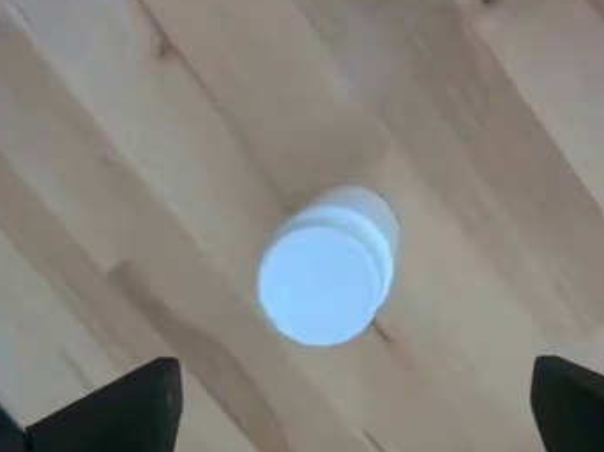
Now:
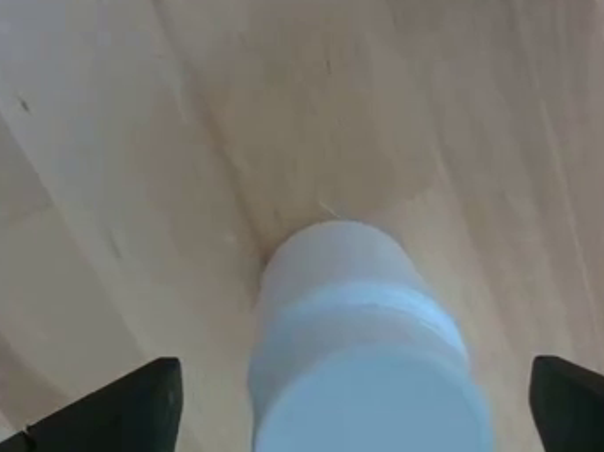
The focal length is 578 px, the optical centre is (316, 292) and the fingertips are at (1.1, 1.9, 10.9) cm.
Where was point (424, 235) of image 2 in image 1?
[398, 189]
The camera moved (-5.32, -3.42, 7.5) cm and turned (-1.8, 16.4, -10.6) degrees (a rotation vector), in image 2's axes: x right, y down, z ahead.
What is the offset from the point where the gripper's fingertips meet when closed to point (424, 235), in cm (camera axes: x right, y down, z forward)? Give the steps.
Match in image 1: (398, 189)
Lens distortion: small
With the camera's turn undone = (398, 189) rotated by (1.8, -16.4, 10.6) degrees = (252, 172)
Parallax in x = 252 - 424 = -172 px
Pixels from centre = 252 - 316 = -64 px
Depth = (focal length · move right - pixels from centre · move ahead) / parallax = (578 · (-5.32) - (-64) · 7.5) / (-172) = (-3074.96 - (-480)) / (-172) = -2594.96 / (-172) = 15.1 cm
Right of the camera = (x - centre x) · depth / focal length = (424 - 316) · 15.1 / 578 = 2.8 cm
Down from the camera = (y - centre y) · depth / focal length = (235 - 292) · 15.1 / 578 = -1.5 cm
From the fingertips = (right, down, depth) - fingertips = (2.8, -1.5, 15.1) - (1.1, 1.9, 10.9) = (1.7, -3.4, 4.2) cm
Between the fingers? no
